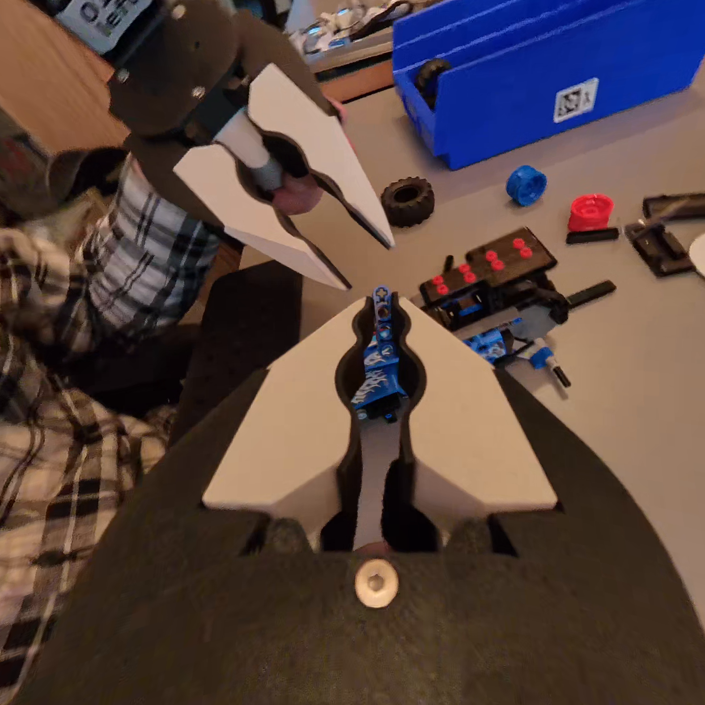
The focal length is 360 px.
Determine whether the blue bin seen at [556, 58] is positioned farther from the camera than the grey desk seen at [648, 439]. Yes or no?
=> Yes
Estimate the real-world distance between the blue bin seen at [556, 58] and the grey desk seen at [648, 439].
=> 0.339 m
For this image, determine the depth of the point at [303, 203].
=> 0.241 m
